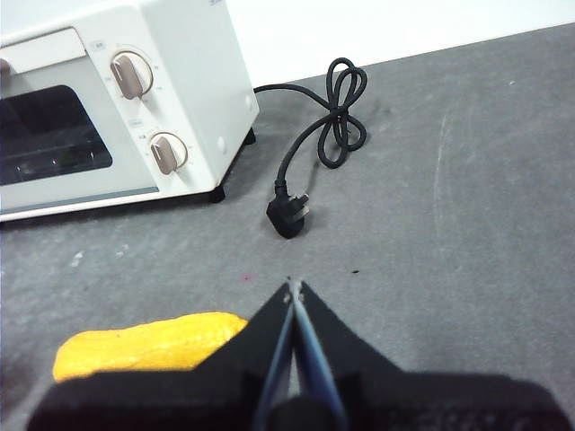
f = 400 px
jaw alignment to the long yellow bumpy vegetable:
left 70 millimetres; down 90 millimetres
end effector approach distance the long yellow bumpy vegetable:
86 millimetres
